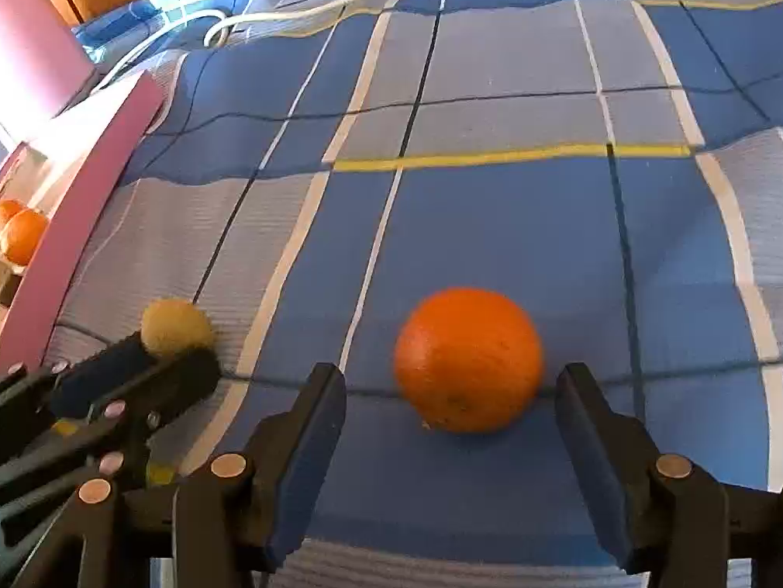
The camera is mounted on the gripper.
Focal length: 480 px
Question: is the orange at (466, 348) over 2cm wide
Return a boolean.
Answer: True

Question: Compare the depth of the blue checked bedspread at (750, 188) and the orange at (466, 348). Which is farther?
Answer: The blue checked bedspread.

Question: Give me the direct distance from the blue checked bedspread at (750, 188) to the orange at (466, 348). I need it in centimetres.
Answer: 12.7cm.

